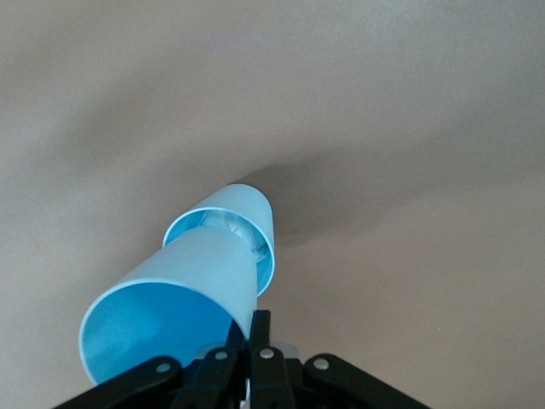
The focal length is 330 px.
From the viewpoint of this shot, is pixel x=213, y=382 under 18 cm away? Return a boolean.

True

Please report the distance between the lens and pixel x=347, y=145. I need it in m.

0.264 m.

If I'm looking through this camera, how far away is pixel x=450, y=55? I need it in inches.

9.2 in.

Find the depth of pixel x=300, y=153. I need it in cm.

27.0 cm.

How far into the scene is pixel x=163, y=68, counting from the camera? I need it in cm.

25.4 cm.

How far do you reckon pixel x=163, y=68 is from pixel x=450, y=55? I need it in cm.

21.3 cm.

